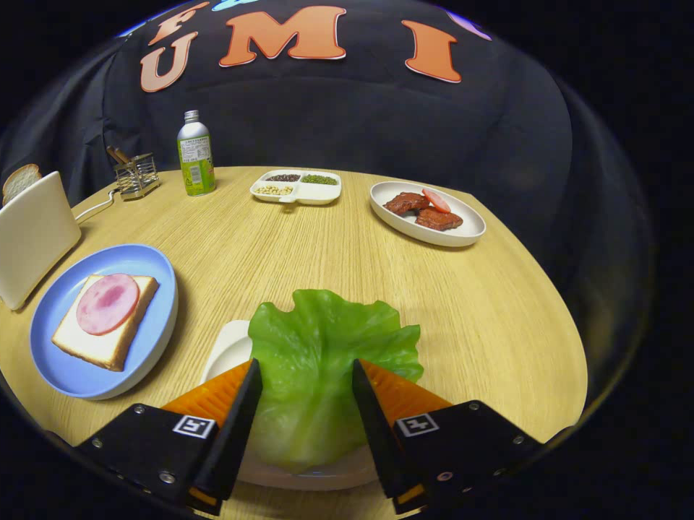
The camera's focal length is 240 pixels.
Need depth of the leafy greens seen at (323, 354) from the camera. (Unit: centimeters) The leafy greens seen at (323, 354) sits about 14.5 cm away.
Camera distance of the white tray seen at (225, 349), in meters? 0.141 m or so.
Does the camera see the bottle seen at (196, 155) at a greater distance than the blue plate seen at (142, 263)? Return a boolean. true
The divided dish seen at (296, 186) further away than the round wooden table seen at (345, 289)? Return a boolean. true
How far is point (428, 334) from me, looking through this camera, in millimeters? The camera is 193 mm from point (428, 334).
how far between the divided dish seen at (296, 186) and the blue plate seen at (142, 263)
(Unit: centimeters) Around 28.9 cm, point to point.
